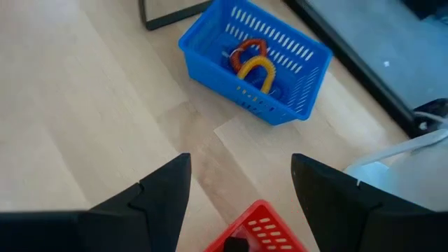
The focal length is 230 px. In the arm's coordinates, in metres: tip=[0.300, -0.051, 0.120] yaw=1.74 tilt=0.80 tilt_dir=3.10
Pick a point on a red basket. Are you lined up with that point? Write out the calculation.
Red basket: at (260, 227)
Going straight down, the gripper lands at: (205, 196)
Gap right in the image ~ 0.049 m
Gap up in the image ~ -0.030 m
Image right, in the arm's axes = (cos(yaw), sin(yaw)) = (cos(1.74), sin(1.74)) = (-0.168, 0.986)
Image up, in the arm's axes = (-sin(yaw), cos(yaw)) = (-0.986, -0.168)
Move = gap right * image right + gap up * image up = 0.049 * (-0.168, 0.986) + (-0.030) * (-0.986, -0.168) = (0.021, 0.053) m
Target = tip + move = (0.300, -0.051) + (0.021, 0.053) = (0.321, 0.002) m
Distance to move = sqrt(0.021**2 + 0.053**2) = 0.057 m
Lined up (within 0.02 m)? 0.057 >= 0.02, so no
